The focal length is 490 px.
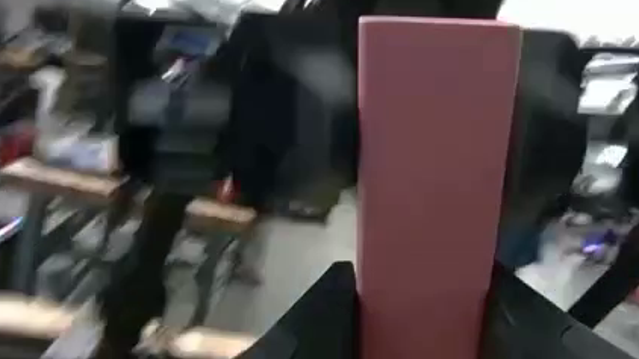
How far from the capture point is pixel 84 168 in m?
1.795

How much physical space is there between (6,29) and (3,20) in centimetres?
7.9

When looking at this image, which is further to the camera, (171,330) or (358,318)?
(171,330)

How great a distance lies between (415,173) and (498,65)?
2.0 cm

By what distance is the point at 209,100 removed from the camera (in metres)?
0.163

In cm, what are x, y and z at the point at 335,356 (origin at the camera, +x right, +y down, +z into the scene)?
(0.2, 2.4, 6.7)

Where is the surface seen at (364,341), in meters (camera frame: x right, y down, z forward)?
(0.008, 0.029, 0.085)

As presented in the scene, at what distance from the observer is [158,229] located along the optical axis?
0.595 metres

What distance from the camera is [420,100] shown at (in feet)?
0.236

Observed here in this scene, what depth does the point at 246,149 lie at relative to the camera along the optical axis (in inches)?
5.80

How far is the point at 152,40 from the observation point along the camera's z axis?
172 millimetres

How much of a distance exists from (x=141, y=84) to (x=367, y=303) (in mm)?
125

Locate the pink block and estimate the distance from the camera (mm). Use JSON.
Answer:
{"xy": [435, 208], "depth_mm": 77}

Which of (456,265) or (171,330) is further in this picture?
(171,330)

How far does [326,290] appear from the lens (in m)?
0.089

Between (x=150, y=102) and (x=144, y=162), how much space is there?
21 mm

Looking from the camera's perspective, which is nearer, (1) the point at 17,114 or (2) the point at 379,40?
(2) the point at 379,40

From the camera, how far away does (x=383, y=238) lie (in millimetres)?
79
